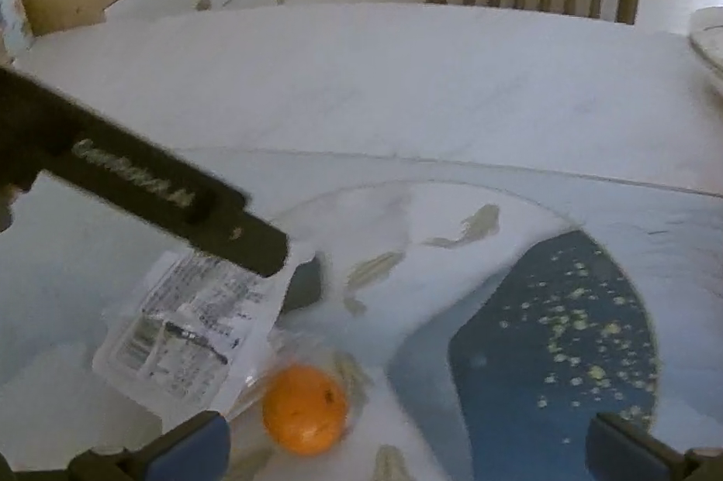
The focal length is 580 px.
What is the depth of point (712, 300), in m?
0.286
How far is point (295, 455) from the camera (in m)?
0.240
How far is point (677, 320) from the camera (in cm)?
27.8
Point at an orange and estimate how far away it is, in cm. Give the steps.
Position in the image: (304, 403)
Edge pixels: (294, 452), (315, 367)
Apparent size = √((315 - 294)² + (452 - 367)²) = 88 px
Real size ≈ 3.6 cm
Distance = focal length · real size / apparent size = 580 · 3.6 / 88 = 23.7 cm
